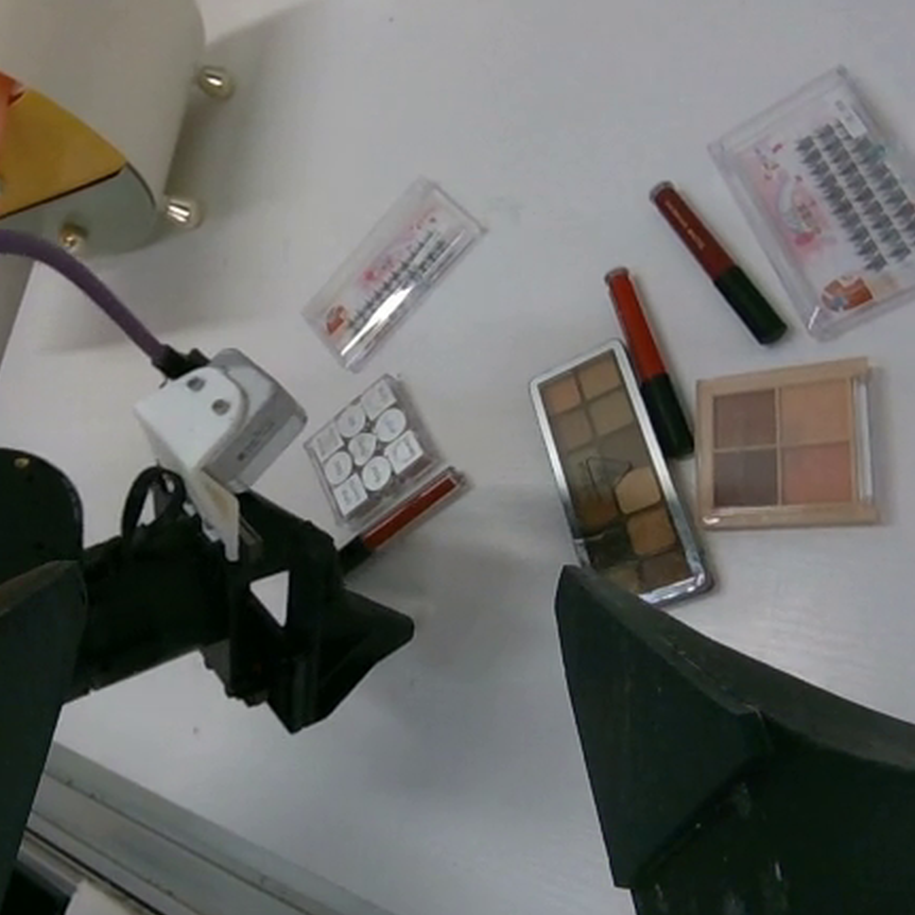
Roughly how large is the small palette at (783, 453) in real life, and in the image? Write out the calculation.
Real span ≈ 6.8 cm
Edge pixels: (778, 371), (789, 526)
Apparent span = √((789 − 778)² + (526 − 371)²) = 155 px
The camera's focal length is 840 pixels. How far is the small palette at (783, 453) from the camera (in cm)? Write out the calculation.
Distance = focal length × real span / apparent span = 840 × 6.8 / 155 = 36.9 cm
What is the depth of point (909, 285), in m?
0.338
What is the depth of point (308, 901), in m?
0.438
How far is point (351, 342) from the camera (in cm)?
52.9
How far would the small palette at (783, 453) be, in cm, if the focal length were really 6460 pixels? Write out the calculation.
Distance = focal length × real span / apparent span = 6460 × 6.8 / 155 = 283.4 cm
